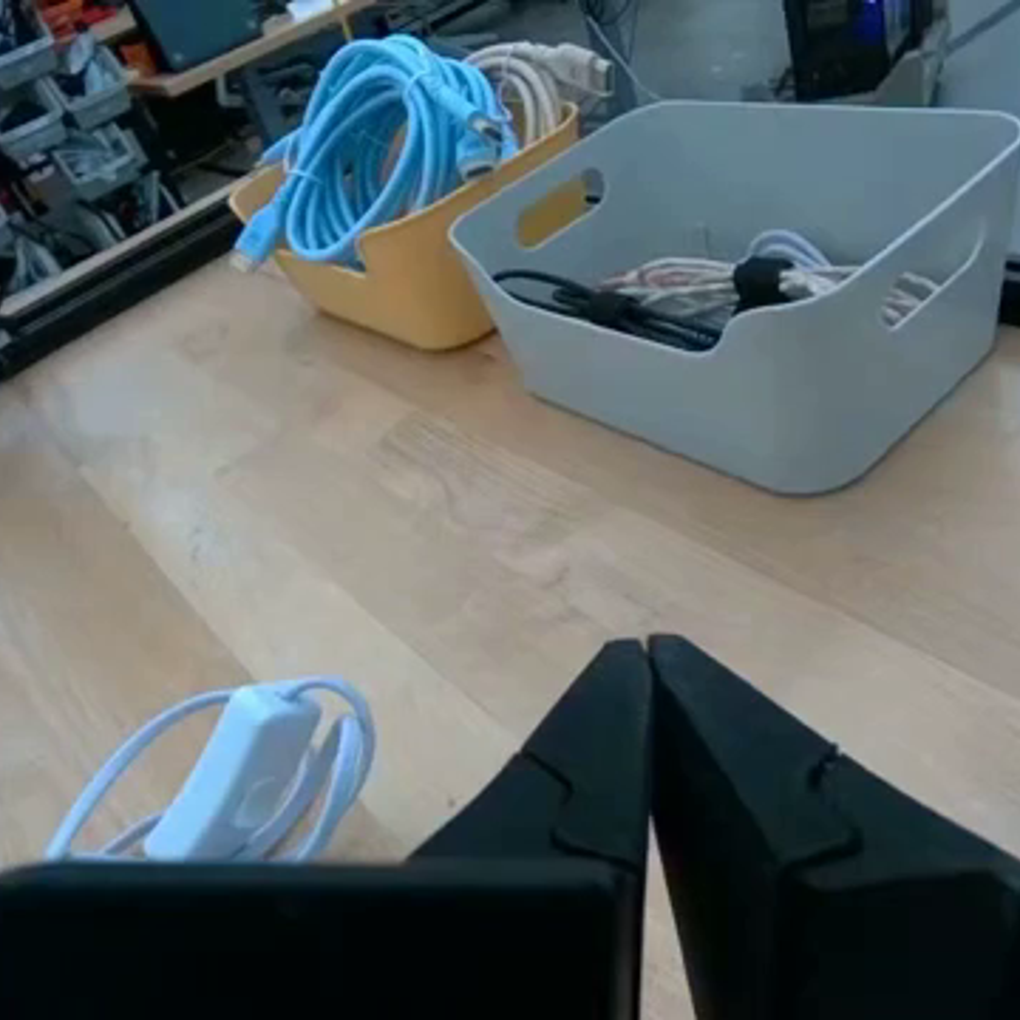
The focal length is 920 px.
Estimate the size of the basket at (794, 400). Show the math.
Real span ≈ 19.6 cm
Opposite edges: (478, 286), (996, 306)
Apparent span = sqrt((996 - 478)^2 + (306 - 286)^2) = 518 px
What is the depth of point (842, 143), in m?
0.361
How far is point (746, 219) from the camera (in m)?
0.427
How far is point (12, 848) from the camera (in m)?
0.307
